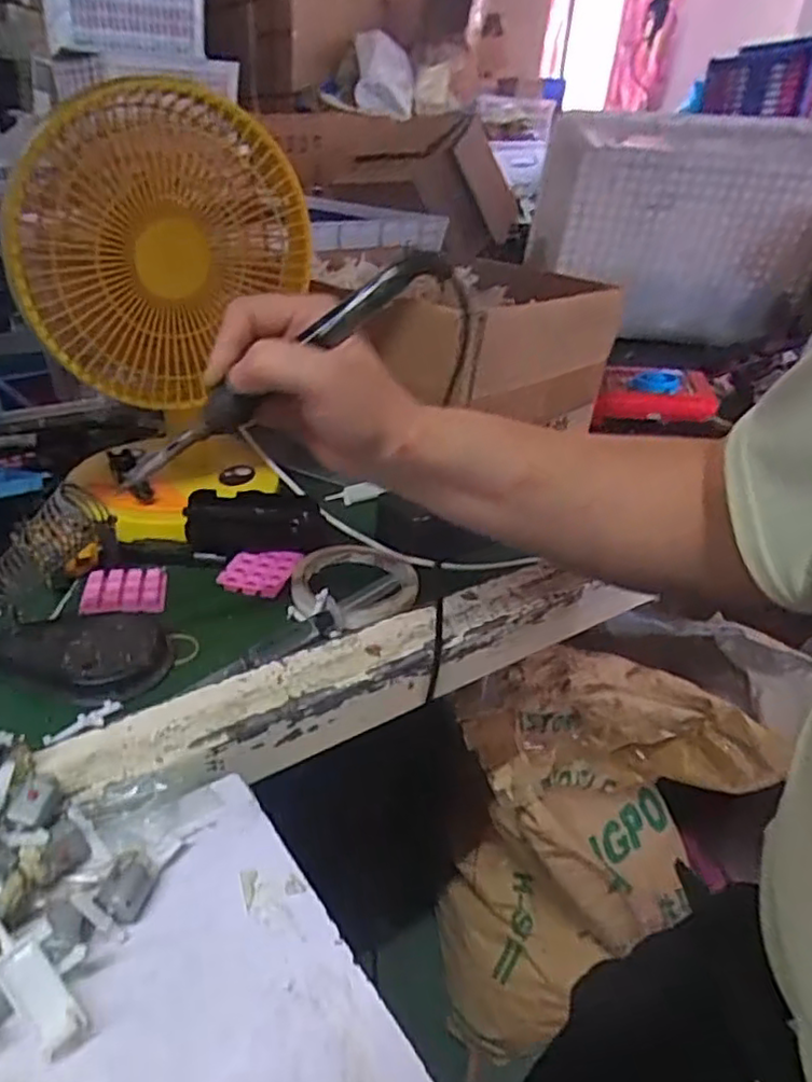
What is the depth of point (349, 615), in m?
0.519
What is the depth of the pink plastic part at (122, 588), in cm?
51.7
